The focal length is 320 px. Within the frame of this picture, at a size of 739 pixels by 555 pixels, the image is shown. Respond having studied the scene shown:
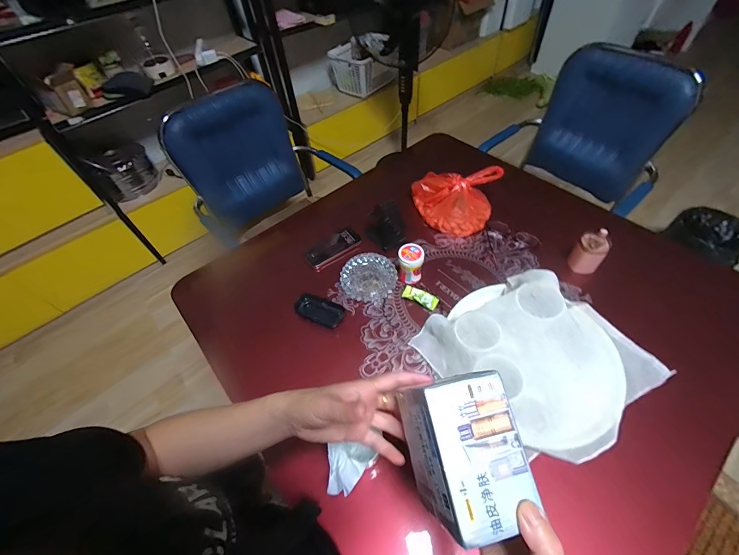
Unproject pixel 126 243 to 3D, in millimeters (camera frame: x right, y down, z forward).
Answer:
(-1176, -162, 1565)

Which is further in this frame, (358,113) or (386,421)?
(358,113)

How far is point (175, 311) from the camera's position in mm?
1637

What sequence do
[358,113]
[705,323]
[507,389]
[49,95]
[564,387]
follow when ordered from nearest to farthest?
1. [507,389]
2. [564,387]
3. [705,323]
4. [49,95]
5. [358,113]

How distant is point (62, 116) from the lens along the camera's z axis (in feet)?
4.070

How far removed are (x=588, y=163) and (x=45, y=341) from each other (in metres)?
2.498

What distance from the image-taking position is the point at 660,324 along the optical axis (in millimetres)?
683

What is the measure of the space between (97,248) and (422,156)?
1.524 metres

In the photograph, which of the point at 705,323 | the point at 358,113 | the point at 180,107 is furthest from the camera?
the point at 358,113

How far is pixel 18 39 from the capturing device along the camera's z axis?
3.469 ft

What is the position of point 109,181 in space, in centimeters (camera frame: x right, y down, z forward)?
(-118.3, -43.4, 147.1)

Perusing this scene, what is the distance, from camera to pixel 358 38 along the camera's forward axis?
2.001 m

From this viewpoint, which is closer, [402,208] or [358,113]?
[402,208]

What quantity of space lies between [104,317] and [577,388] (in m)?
1.975

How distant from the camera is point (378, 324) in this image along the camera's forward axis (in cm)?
69.1

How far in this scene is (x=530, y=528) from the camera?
0.207 metres

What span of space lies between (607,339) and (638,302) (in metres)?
0.198

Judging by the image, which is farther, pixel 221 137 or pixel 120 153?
pixel 120 153

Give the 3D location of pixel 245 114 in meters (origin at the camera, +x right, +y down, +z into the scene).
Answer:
(-0.421, -0.553, 1.096)

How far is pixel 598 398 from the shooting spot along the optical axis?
55.3 cm

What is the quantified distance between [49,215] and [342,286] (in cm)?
143.6

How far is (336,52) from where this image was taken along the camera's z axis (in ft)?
6.646

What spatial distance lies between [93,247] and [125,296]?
0.972ft
